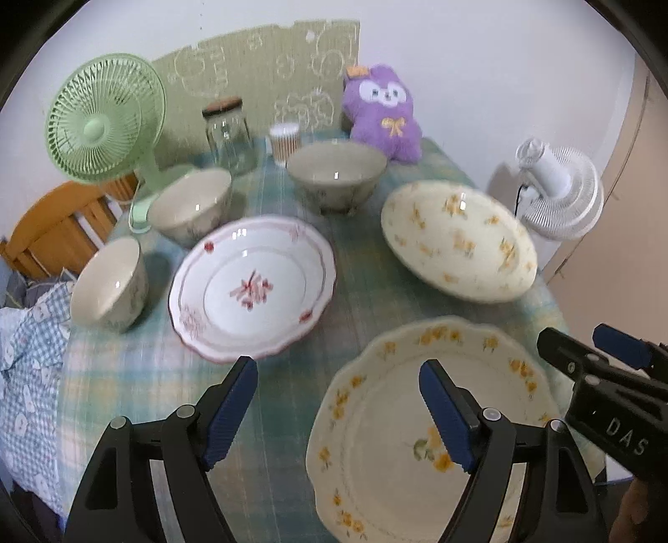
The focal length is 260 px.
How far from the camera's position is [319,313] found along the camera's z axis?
0.21 m

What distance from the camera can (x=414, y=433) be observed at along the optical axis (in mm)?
183

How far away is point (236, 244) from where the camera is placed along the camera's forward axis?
28.3 cm

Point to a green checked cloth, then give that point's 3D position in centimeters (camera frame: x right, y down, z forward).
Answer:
(292, 401), at (-3.7, 9.4, 20.3)

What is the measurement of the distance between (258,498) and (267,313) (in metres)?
0.17

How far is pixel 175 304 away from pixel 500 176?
87.2 centimetres

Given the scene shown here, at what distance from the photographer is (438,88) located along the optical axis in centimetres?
40.9

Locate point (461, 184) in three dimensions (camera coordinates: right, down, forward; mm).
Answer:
(219, -187, 386)

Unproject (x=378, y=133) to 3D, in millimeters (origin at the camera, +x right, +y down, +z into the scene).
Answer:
(71, -269, 374)

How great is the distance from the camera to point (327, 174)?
0.33m

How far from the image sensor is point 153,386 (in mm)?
202

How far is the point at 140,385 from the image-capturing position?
0.20 metres

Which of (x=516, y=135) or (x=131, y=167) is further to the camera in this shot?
(x=516, y=135)

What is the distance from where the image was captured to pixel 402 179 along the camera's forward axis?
1.267ft

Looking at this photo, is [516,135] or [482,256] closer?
[482,256]

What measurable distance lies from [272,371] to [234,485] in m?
0.11

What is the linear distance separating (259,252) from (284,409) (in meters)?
0.18

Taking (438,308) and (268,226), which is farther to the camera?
(268,226)
